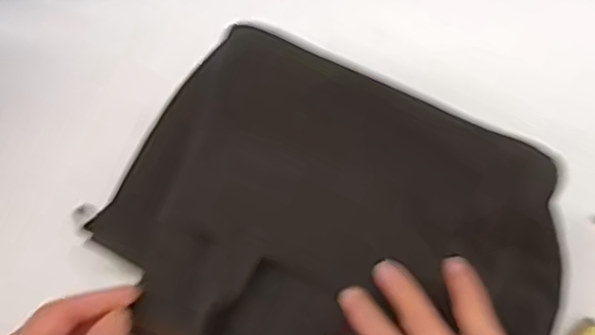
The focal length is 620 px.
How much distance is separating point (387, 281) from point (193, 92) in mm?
187

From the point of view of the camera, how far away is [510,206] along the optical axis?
0.36 m

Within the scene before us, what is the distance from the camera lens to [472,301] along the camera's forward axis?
0.33m

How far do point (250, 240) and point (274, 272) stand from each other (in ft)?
0.09

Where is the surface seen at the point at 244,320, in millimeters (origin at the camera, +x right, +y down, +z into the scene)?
(-34, 101, 406)

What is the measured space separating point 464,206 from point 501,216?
0.02 m

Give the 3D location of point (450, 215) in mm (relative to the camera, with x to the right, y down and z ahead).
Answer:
(97, 30, 377)

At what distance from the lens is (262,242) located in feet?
1.33

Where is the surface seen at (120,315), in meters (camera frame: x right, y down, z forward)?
(-0.111, 0.096, 0.406)

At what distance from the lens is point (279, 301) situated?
0.40 meters

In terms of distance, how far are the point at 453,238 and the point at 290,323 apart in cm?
12.0

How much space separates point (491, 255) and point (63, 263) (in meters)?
0.43

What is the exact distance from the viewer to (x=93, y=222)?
0.44 m

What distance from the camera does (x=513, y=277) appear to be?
0.36 metres

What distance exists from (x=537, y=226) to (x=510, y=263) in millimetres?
28

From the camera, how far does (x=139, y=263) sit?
0.45 metres

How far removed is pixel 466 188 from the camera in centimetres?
37.4

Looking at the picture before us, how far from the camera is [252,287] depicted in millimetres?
405
